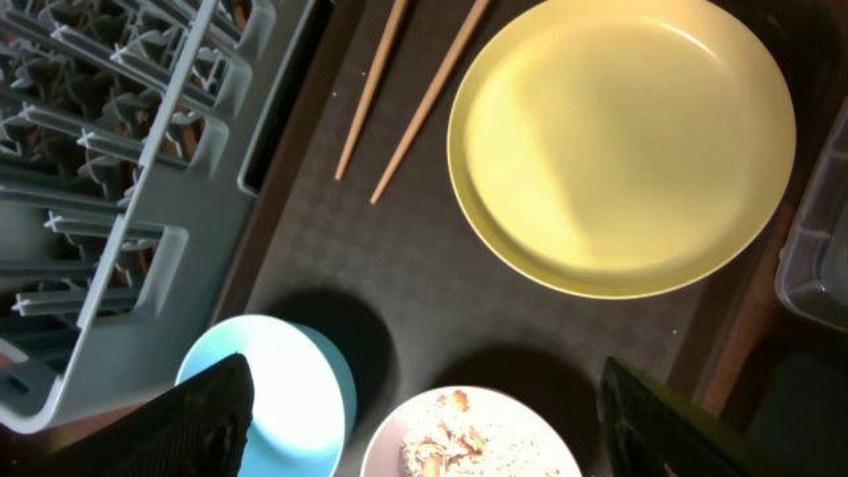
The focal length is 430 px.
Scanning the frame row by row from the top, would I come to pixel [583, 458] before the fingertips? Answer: No.
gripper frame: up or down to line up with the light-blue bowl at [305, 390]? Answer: down
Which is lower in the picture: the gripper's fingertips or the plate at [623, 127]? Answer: The gripper's fingertips.
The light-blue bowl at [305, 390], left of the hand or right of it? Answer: left
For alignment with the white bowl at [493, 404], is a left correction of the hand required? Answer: No.
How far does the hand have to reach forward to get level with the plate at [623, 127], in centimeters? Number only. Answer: 19.4
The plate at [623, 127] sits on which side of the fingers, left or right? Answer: right
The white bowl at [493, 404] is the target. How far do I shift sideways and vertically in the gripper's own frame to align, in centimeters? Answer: 4.3 to the right, 12.6 down
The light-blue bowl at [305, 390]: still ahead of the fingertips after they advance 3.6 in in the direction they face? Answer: Yes.
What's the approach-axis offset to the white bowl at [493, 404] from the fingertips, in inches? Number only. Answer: 4.7
